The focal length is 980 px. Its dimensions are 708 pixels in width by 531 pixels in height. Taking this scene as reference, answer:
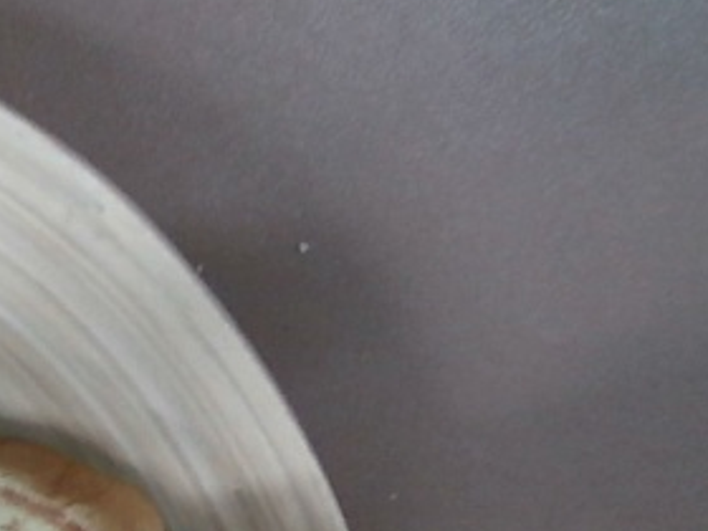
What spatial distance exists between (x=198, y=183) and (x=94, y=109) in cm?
2.4

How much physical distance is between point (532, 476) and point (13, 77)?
0.131 meters

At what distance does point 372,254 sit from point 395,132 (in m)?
0.024

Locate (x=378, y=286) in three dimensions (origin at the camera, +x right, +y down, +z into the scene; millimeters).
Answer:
(4, 5, 198)

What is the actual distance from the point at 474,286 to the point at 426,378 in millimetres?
20

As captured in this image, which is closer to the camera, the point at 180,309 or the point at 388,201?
the point at 180,309

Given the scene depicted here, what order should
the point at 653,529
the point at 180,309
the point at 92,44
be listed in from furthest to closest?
the point at 653,529 → the point at 92,44 → the point at 180,309

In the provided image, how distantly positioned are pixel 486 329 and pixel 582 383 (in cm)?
2.3

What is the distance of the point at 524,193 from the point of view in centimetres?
19.9

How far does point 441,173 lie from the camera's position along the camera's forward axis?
0.646ft

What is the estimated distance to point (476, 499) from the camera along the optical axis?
20.6 cm

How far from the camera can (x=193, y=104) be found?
189 millimetres

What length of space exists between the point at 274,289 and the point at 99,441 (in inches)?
1.89

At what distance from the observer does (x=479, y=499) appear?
20.6 cm

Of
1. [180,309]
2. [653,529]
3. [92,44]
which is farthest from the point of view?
[653,529]

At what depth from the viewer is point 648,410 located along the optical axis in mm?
208

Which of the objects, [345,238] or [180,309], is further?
[345,238]

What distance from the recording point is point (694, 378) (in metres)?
0.208

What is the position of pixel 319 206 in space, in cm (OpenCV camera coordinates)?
(-0.7, -1.1, 19.5)

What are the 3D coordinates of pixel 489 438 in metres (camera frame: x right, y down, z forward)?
(0.027, 0.036, 0.205)

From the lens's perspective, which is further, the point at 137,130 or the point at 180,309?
the point at 137,130

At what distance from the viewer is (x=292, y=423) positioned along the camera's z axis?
0.161 m

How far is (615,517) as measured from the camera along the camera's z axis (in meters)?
0.210
